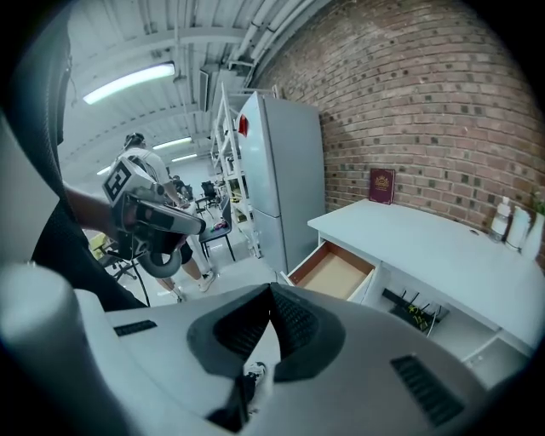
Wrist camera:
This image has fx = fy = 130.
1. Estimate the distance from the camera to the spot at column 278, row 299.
Somewhere near 95 millimetres.
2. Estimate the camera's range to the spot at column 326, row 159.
Approximately 1036 millimetres.
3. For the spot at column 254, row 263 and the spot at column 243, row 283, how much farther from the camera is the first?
by 275 millimetres
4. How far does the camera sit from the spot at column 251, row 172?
The camera is 1024 millimetres from the spot at column 251, row 172.
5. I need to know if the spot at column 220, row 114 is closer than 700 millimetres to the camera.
No
